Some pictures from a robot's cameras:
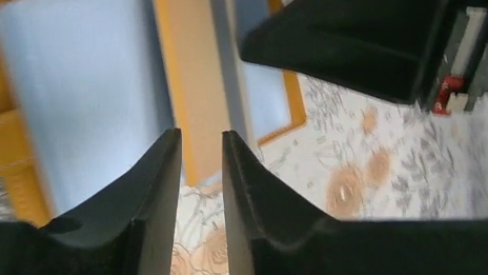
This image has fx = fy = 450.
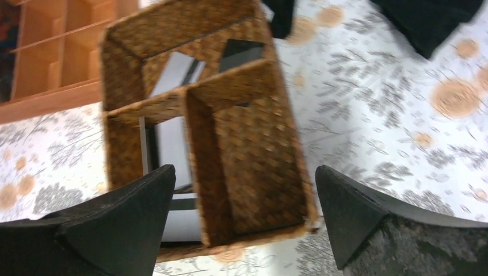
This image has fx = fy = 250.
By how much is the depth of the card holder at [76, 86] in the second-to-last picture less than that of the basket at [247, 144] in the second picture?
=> 12.1 cm
